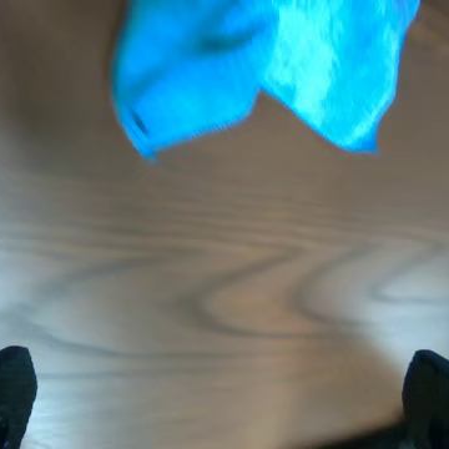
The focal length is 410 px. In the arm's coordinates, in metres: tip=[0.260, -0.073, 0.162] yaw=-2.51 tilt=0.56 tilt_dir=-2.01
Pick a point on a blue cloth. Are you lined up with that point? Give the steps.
Blue cloth: at (207, 51)
Where the gripper would land: (73, 230)
Gap right in the image ≈ 0.076 m
Gap up in the image ≈ 0.106 m
Image right, in the arm's axes = (cos(yaw), sin(yaw)) = (cos(-2.51), sin(-2.51)) = (-0.807, -0.590)
Image up, in the arm's axes = (-sin(yaw), cos(yaw)) = (0.590, -0.807)
Move = gap right × image right + gap up × image up = 0.076 × (-0.807, -0.590) + 0.106 × (0.590, -0.807) = (0.001, -0.130) m
New position = tip + move = (0.260, -0.073) + (0.001, -0.130) = (0.261, -0.203) m
Length of the move = √(0.001² + (-0.130)²) = 0.130 m
Lined up (within 0.02 m)? 0.130 ≥ 0.02, so no
